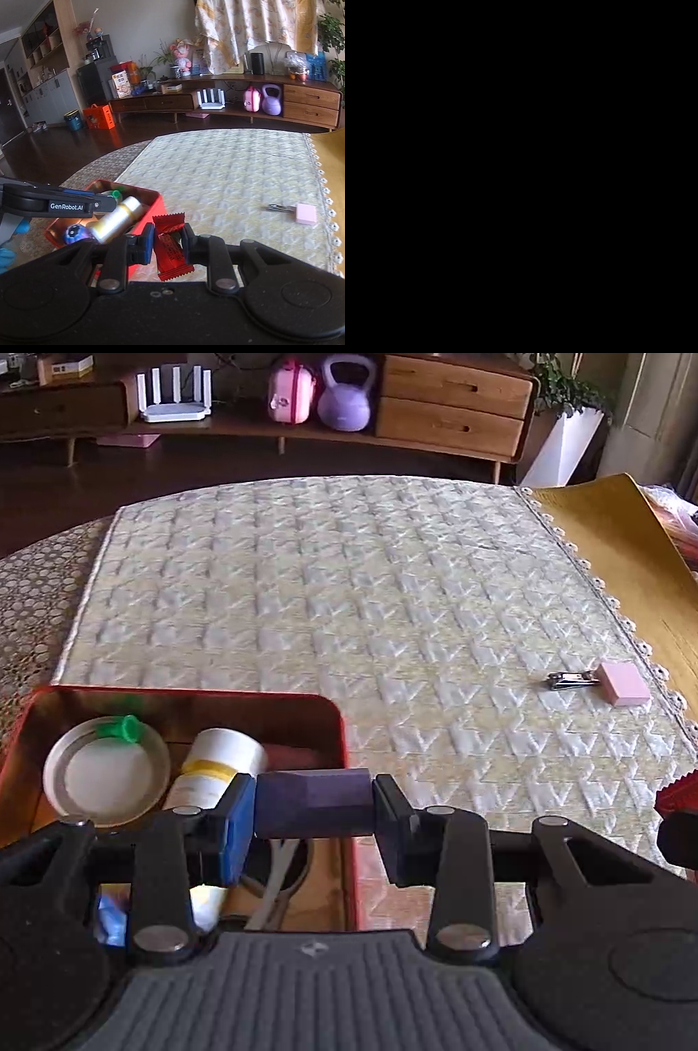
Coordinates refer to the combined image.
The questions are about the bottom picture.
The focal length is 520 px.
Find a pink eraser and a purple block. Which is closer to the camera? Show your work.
Pink eraser: pixel (621, 684), depth ≈ 38.4 cm
Purple block: pixel (315, 804), depth ≈ 13.9 cm
Compare the depths: 13.9 < 38.4
Closer: purple block
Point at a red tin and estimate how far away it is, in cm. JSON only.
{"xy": [182, 693], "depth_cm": 28.1}
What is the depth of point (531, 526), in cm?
58.3
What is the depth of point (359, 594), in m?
0.454
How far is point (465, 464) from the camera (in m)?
1.712
